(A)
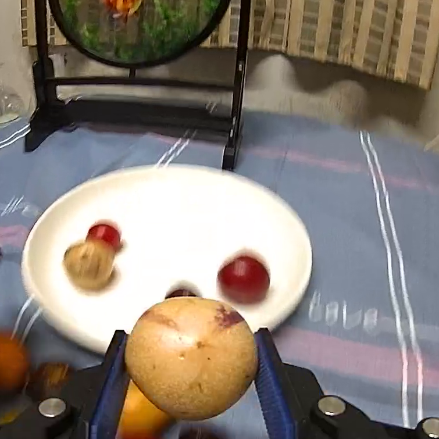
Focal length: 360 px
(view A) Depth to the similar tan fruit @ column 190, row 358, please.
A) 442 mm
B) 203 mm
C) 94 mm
C) 94 mm
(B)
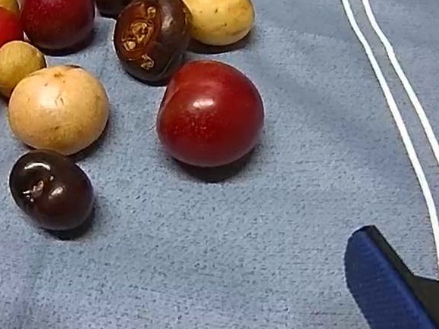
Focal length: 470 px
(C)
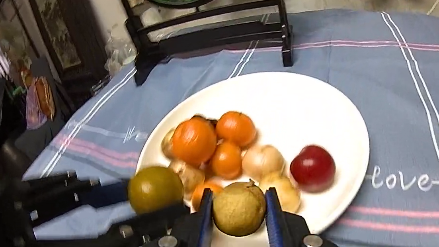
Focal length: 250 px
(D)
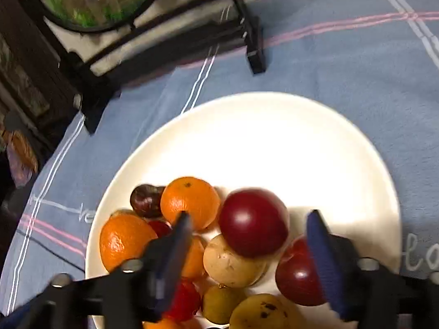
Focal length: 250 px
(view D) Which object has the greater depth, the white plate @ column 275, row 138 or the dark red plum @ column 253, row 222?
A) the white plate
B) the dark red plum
A) the white plate
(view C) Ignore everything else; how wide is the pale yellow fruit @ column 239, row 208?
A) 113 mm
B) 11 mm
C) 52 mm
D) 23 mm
D) 23 mm
